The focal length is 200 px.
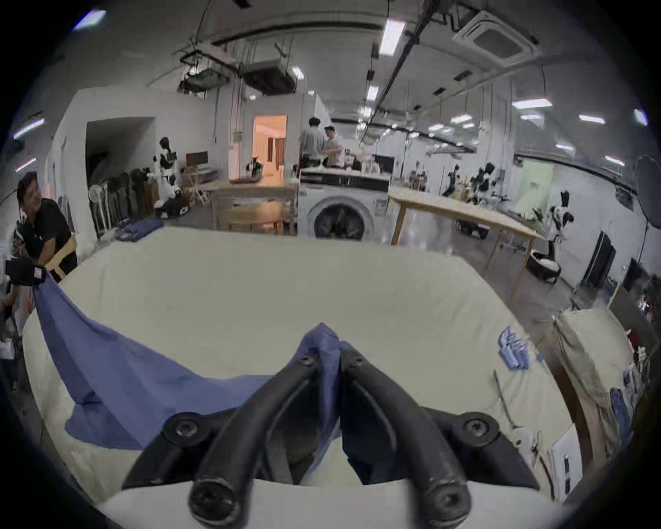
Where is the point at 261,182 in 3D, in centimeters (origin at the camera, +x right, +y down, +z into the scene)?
(-54.9, -65.8, 141.3)

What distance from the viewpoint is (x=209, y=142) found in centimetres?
445.0

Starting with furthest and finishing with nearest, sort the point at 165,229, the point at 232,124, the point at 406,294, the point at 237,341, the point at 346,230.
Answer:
the point at 232,124 > the point at 346,230 > the point at 165,229 > the point at 406,294 > the point at 237,341

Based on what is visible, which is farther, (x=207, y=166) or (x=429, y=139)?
(x=429, y=139)

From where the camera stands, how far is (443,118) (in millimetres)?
5217

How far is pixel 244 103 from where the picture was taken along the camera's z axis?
4.420 m

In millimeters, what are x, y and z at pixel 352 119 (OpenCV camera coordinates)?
(827, -5442, 6014)

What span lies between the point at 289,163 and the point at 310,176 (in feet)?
16.933

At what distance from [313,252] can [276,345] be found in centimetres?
44.9

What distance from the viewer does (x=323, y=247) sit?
0.822 meters

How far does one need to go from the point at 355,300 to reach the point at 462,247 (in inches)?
123.39

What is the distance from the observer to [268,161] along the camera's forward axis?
568.1 centimetres

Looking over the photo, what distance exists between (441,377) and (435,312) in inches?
8.54

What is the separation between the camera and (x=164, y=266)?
1.857 feet

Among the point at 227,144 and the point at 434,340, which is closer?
the point at 434,340

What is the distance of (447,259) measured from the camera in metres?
0.822

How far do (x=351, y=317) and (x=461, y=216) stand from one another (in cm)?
120.2

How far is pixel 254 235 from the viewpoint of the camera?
2.935 ft

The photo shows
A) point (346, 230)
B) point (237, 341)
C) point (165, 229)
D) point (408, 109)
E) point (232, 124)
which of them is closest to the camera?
point (237, 341)

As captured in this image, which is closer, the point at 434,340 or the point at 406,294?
the point at 434,340

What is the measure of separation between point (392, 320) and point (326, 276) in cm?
25.2

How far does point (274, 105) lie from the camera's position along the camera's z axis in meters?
4.551

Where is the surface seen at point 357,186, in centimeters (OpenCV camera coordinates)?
(17.0, -48.8, 115.6)
